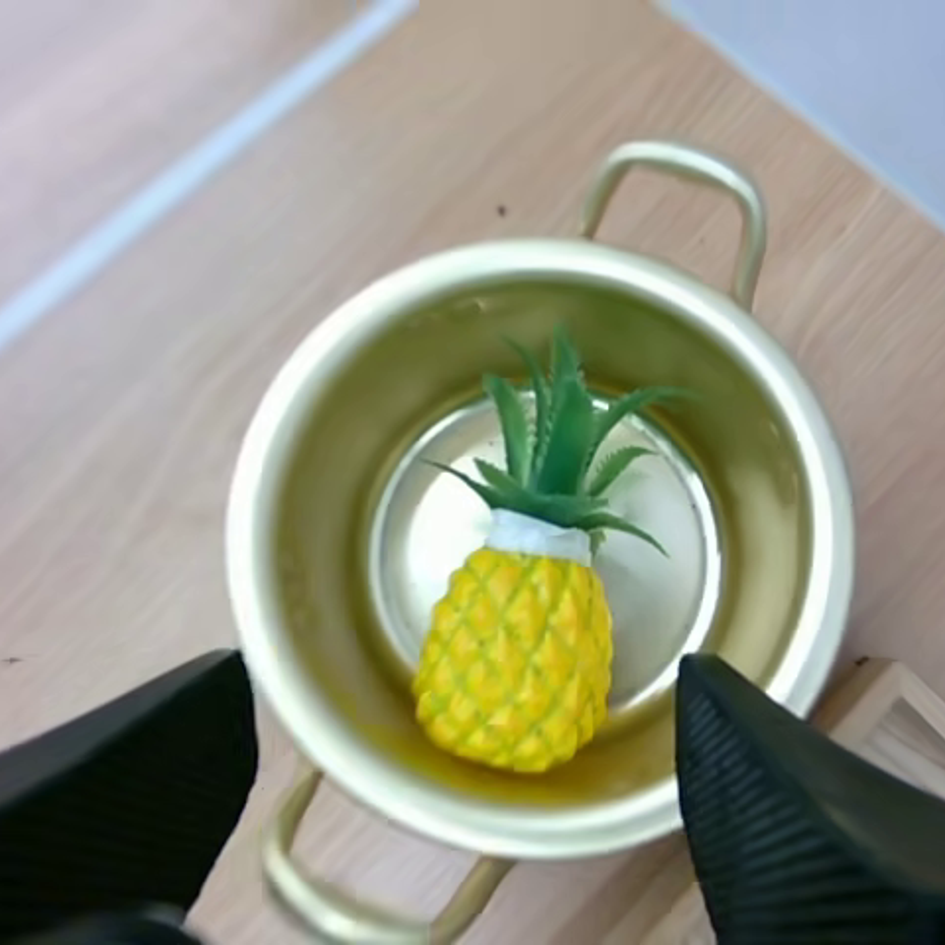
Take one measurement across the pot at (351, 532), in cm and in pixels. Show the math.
Actual span ~ 16.5 cm
Opposite edges: (385, 275), (658, 838)
Span in the image = sqrt((658 - 385)**2 + (838 - 275)**2) = 626 px
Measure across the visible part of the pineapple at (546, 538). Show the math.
Actual span ~ 12.3 cm
Opposite edges: (519, 771), (570, 347)
Span in the image = sqrt((570 - 519)**2 + (771 - 347)**2) = 427 px
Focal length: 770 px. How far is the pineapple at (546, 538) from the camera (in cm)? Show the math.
Distance = focal length * actual span / span in the image = 770 * 12.3 / 427 = 22.2 cm
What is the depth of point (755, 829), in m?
0.082
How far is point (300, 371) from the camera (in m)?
0.210
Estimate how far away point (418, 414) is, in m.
0.259
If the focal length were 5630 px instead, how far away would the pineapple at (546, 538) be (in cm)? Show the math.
Distance = focal length * actual span / span in the image = 5630 * 12.3 / 427 = 162.2 cm
